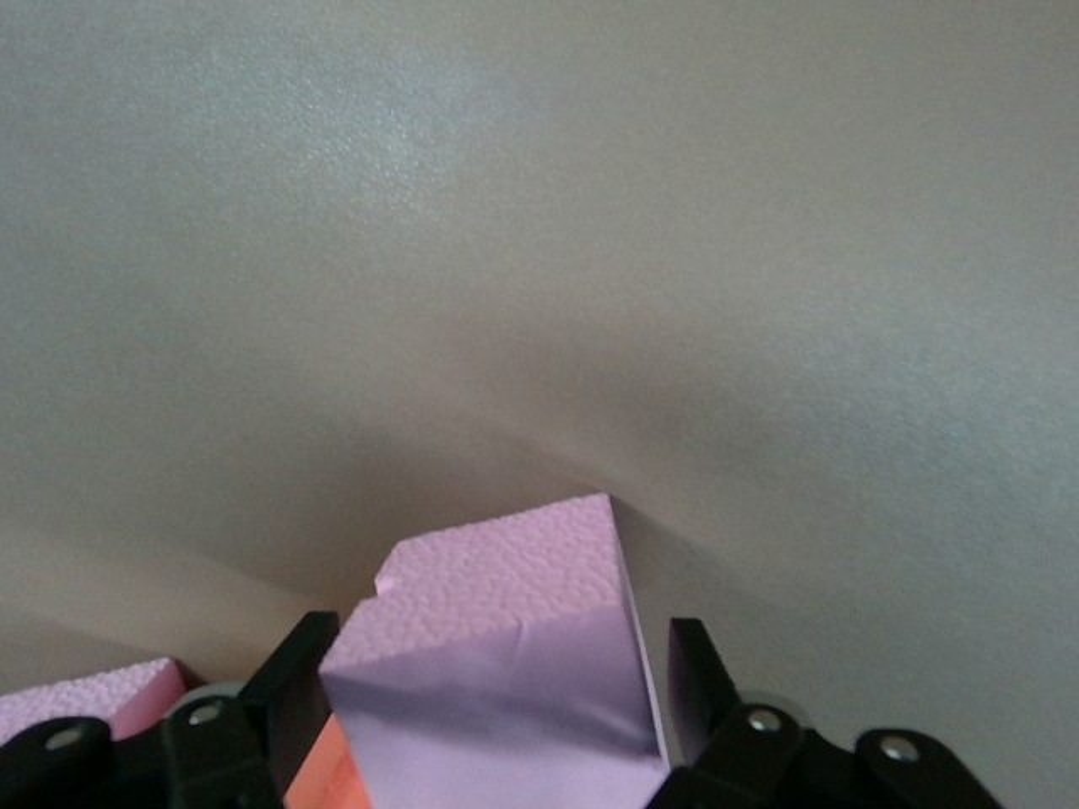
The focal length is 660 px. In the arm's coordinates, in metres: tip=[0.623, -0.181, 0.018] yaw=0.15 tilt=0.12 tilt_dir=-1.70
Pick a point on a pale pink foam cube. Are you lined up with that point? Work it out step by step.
Pale pink foam cube: at (506, 658)
Going straight down, the gripper lands at: (503, 658)
Error right in the picture: about 0.005 m
Error up in the picture: about 0.025 m
Picture right, in the arm's axes = (cos(yaw), sin(yaw)) = (cos(0.15), sin(0.15)) = (0.989, 0.149)
Picture up, in the arm's axes = (-sin(yaw), cos(yaw)) = (-0.149, 0.989)
Move = error right * picture right + error up * picture up = 0.005 * (0.989, 0.149) + 0.025 * (-0.149, 0.989) = (0.001, 0.025) m
Goal = tip + move = (0.623, -0.181) + (0.001, 0.025) = (0.624, -0.156) m
Distance to move = sqrt(0.001^2 + 0.025^2) = 0.025 m
Lined up (within 0.02 m)? 0.025 >= 0.02, so no
